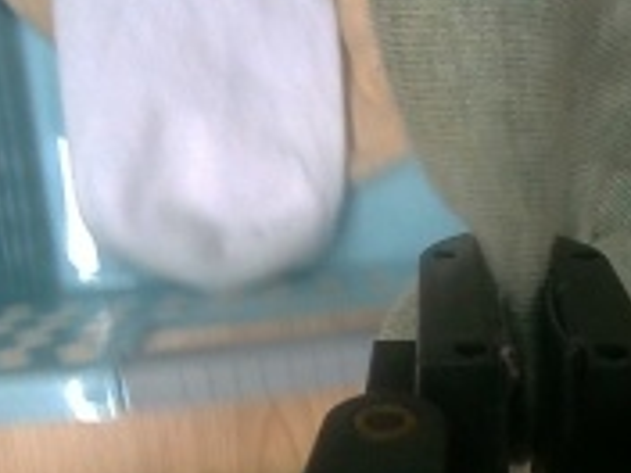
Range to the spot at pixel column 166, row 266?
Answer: 23.6 cm
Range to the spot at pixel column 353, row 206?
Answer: 25.5 cm
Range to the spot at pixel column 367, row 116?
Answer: 24.6 cm
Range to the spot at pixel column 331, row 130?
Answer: 23.8 cm
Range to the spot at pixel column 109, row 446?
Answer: 26.6 cm
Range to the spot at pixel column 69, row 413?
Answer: 18.2 cm
